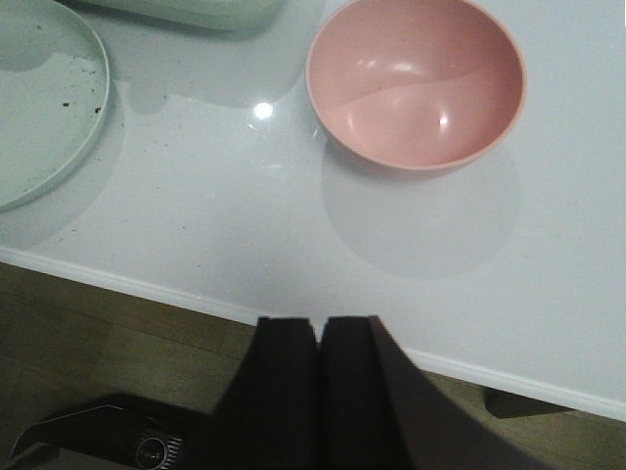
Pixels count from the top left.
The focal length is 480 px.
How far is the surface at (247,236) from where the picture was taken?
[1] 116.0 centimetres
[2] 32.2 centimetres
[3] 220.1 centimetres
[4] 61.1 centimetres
[2]

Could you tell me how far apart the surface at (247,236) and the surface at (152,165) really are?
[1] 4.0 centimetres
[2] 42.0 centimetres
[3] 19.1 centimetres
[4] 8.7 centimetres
[4]

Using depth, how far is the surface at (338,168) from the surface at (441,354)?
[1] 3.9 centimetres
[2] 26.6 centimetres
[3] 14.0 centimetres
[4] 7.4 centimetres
[3]

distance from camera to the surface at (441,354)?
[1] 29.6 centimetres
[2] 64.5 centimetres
[1]

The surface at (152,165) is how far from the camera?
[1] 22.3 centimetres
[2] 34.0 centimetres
[2]

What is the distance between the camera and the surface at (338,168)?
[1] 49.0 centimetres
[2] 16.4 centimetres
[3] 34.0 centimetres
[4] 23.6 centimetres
[3]

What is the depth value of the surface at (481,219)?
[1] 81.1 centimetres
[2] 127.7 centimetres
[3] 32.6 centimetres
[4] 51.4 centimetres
[3]

